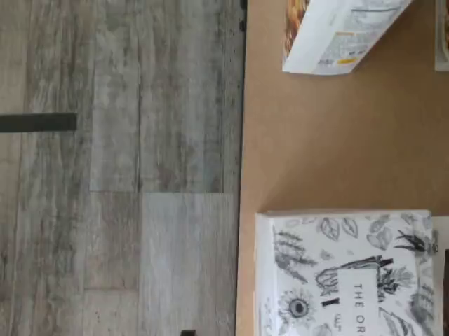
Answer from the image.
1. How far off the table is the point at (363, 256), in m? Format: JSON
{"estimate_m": 0.184}
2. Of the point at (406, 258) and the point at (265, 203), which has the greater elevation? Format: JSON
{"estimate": "point at (406, 258)"}
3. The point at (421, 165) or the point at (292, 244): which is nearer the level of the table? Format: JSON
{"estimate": "point at (421, 165)"}
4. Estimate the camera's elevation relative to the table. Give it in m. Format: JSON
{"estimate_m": 0.352}
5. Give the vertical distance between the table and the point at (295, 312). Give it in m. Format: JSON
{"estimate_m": 0.183}
